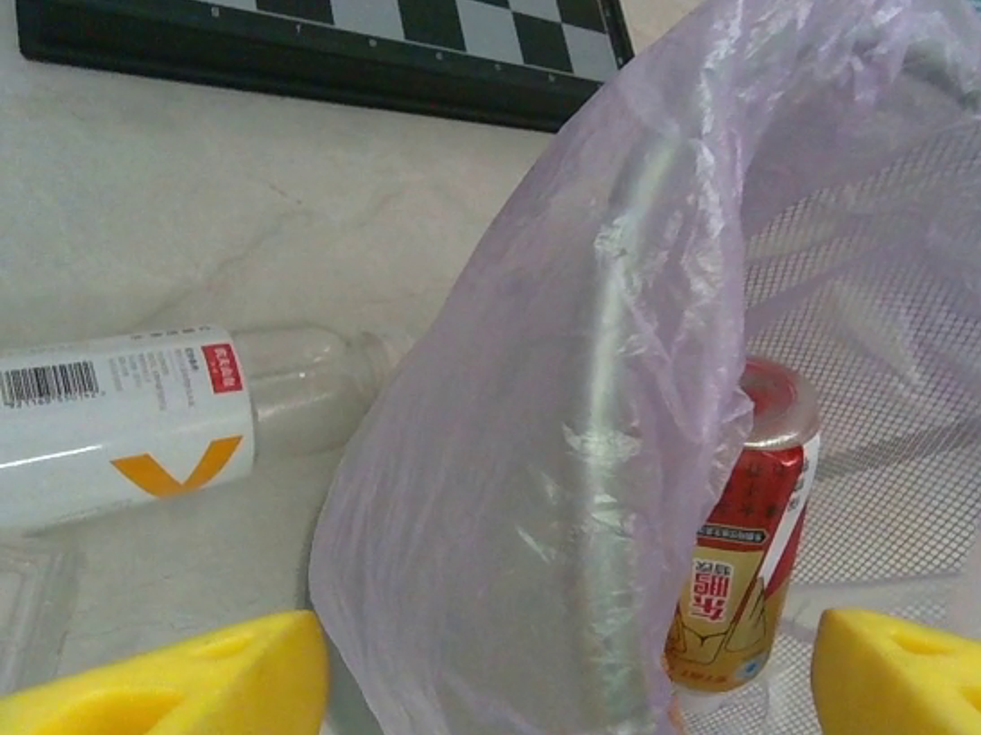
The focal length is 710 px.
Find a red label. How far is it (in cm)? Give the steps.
Pixel: (221, 361)
Opposite edges: (216, 344), (230, 391)
Span in the image = √((230 − 216)² + (391 − 344)²) = 49 px
True span ≈ 2.0 cm
Depth = focal length × true span / span in the image = 710 × 2.0 / 49 = 29.0 cm
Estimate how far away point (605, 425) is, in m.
0.097
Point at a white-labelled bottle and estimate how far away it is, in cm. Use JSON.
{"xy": [126, 420], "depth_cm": 25.6}
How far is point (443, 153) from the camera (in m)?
0.441
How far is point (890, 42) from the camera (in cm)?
16.2
